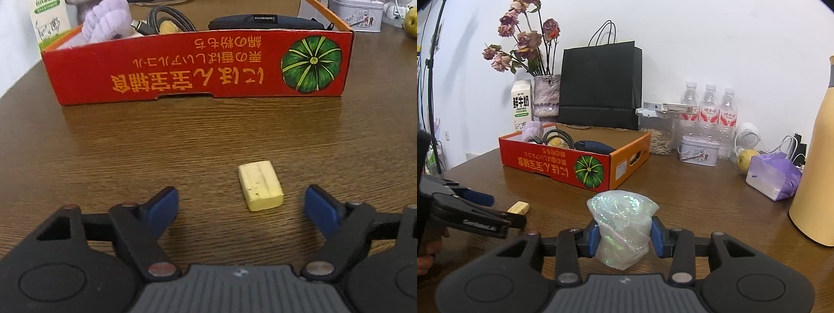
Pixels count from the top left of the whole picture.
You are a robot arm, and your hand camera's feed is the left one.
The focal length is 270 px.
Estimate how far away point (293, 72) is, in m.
0.247
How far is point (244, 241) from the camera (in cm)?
14.3
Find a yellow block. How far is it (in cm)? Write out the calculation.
Position in the image: (261, 185)
Endpoints: (241, 190), (279, 181)
Size in the image = sqrt((279 - 241)**2 + (190 - 181)**2) = 39 px
Physical size ~ 2.4 cm
Distance from the camera = focal length * physical size / size in the image = 270 * 2.4 / 39 = 16.6 cm
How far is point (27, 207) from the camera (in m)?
0.153
